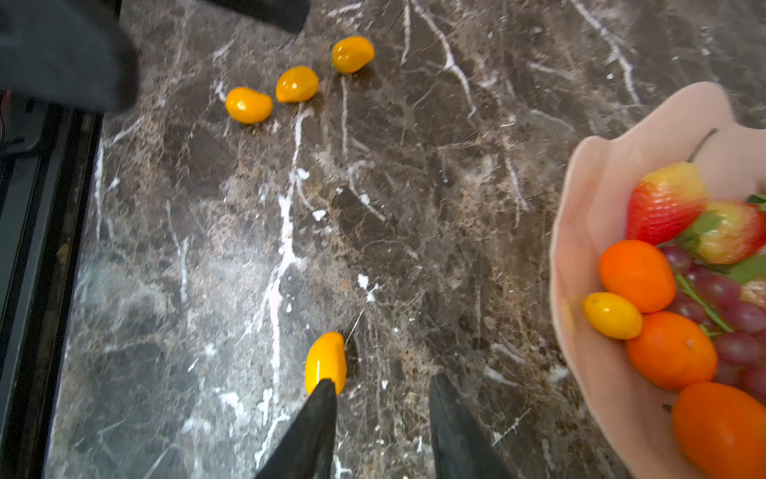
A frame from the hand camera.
If the gripper pulled the small oval yellow fruit @ (612, 315) sideways toward itself, which way would the small oval yellow fruit @ (612, 315) slide, right or left, from the camera's view? left
Could a small leftward step, from the camera's view, help line the gripper up with the small oval yellow fruit @ (612, 315)? no
To put the fruit bowl @ (607, 163) dead centre, is aiming the camera a bit more to the left the correct fix? no
Would shoving the fruit bowl @ (607, 163) leftward bring it closer to the middle of the picture? yes
